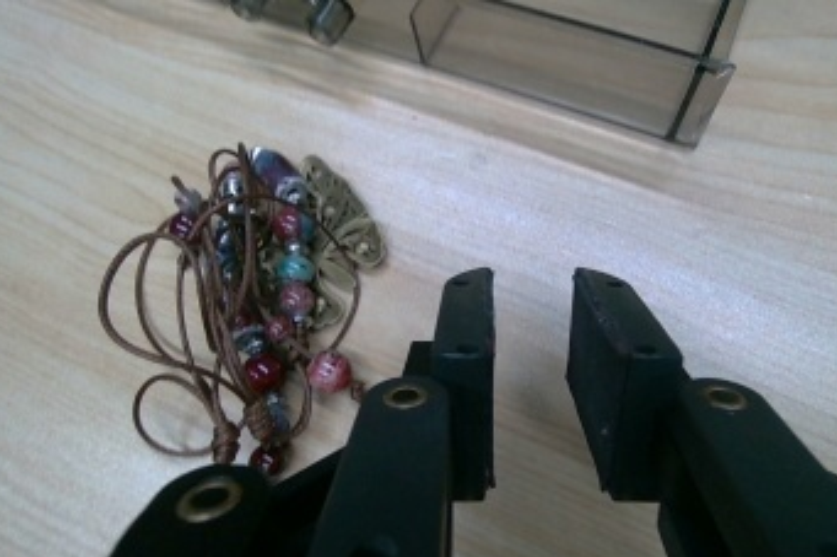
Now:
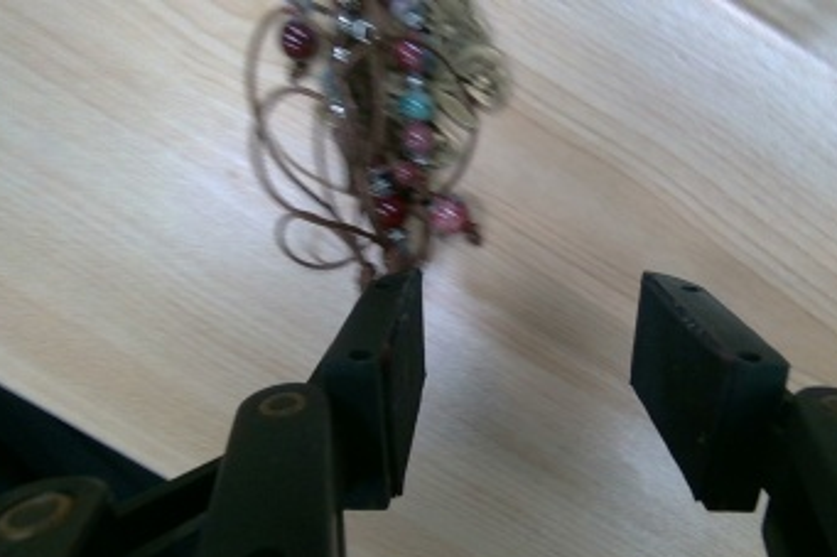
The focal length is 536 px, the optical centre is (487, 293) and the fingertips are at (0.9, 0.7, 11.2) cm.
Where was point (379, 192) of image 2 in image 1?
[251, 352]
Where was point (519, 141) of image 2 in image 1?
[400, 295]
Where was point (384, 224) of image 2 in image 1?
[255, 389]
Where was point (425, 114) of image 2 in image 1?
[303, 274]
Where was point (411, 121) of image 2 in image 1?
[288, 282]
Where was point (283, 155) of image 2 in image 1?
[153, 331]
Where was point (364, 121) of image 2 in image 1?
[233, 271]
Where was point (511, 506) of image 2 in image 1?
out of view
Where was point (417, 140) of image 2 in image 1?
[294, 299]
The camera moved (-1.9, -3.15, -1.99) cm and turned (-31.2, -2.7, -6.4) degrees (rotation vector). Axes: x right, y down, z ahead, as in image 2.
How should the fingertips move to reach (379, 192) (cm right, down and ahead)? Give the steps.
Same point in image 1: (251, 352)
Lens distortion: small
With the camera's turn undone = (251, 352) rotated by (31.2, 2.7, 6.4) degrees = (269, 17)
Shift in y = 17 - 192 = -175 px
Pixels from centre = 17 - 293 = -276 px
Depth = (focal length * move down - pixels from centre * move ahead) / shift = (536 * (-3.15) - (-276) * (-1.99)) / (-175) = (-1688.4 - 549.24) / (-175) = -2237.64 / (-175) = 12.8 cm
Right of the camera = (x - centre x) * depth / focal length = (379 - 487) * 12.8 / 536 = -2.6 cm
Down from the camera = (y - centre y) * depth / focal length = (192 - 293) * 12.8 / 536 = -2.4 cm
Offset = (right, down, depth) - fingertips = (-2.6, -2.4, 12.8) - (0.9, 0.7, 11.2) = (-3.5, -3.1, 1.6) cm
If I closed now, would that point be between the fingertips? no
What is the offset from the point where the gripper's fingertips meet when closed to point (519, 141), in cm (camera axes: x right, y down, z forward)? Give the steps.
Same point in image 1: (400, 295)
Lens distortion: small
With the camera's turn undone = (400, 295) rotated by (31.2, 2.7, 6.4) degrees = (433, -38)
Shift in y = -38 - 141 = -179 px
Pixels from centre = -38 - 293 = -331 px
Depth = (focal length * move down - pixels from centre * move ahead) / shift = (536 * (-3.15) - (-331) * (-1.99)) / (-179) = (-1688.4 - 658.69) / (-179) = -2347.09 / (-179) = 13.1 cm
Right of the camera = (x - centre x) * depth / focal length = (519 - 487) * 13.1 / 536 = 0.8 cm
Down from the camera = (y - centre y) * depth / focal length = (141 - 293) * 13.1 / 536 = -3.7 cm
Offset = (right, down, depth) - fingertips = (0.8, -3.7, 13.1) - (0.9, 0.7, 11.2) = (-0.1, -4.4, 1.9) cm
If I closed now, would that point be between the fingertips? no
